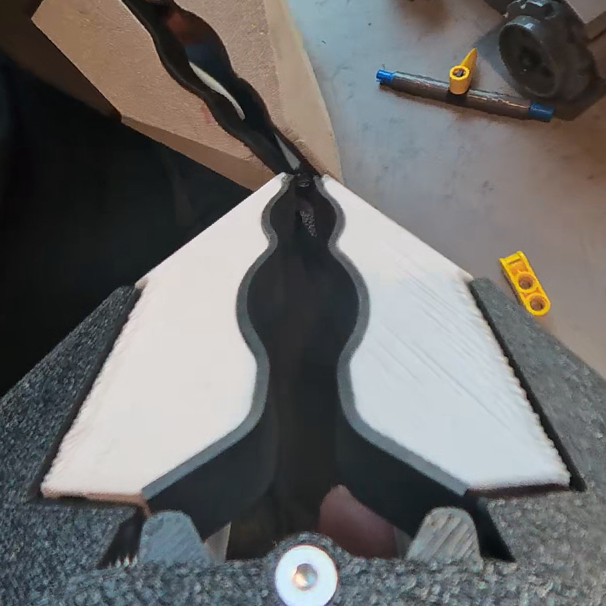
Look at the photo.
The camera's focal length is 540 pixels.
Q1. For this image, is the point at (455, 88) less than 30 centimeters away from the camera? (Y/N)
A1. Y

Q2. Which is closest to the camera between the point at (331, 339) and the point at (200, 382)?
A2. The point at (200, 382) sits closer.

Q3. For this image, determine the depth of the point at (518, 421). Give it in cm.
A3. 7.4 centimeters, roughly.

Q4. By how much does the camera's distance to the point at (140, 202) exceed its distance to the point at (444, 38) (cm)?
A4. The gap is 10.4 centimeters.

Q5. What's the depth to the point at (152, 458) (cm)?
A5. Its depth is about 7.0 centimeters.

